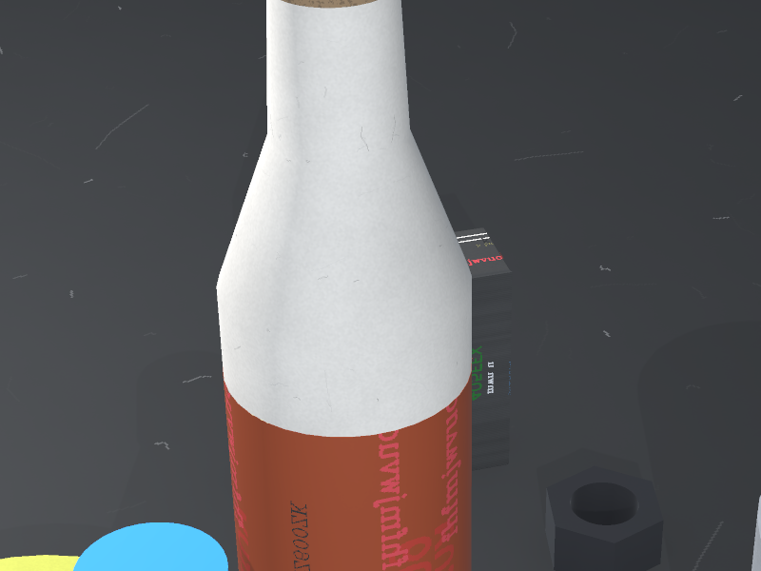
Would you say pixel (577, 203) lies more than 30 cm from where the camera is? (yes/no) Yes.
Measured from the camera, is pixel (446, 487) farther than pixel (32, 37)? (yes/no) No.
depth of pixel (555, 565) Pixel (555, 565) sits about 57 cm away.
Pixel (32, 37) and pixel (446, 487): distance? That's roughly 51 cm.
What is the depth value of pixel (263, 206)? 42 cm, roughly.
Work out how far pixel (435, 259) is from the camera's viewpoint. Close to 43 cm.
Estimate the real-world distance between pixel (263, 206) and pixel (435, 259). Somewhere around 4 cm.
